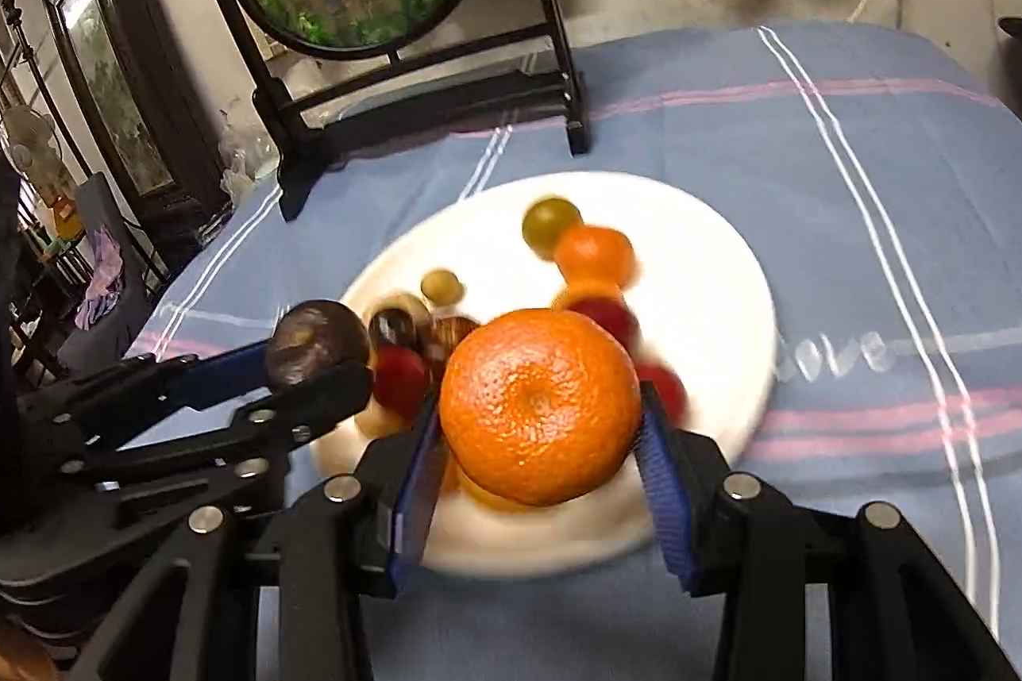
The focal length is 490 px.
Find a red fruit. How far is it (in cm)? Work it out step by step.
Position in the image: (399, 367)
Opposite edges: (399, 414), (402, 347)
Size in pixels = sqrt((402 - 399)**2 + (414 - 347)**2) = 67 px
Actual size ~ 3.1 cm
Distance = focal length * actual size / size in pixels = 490 * 3.1 / 67 = 22.7 cm
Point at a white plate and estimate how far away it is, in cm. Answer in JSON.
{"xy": [699, 299], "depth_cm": 25.5}
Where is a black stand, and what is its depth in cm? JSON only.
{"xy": [535, 95], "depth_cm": 46.5}
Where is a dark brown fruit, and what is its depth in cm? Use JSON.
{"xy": [314, 335], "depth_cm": 15.7}
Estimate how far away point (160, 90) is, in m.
1.085
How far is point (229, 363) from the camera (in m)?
0.156
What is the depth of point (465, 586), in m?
0.183
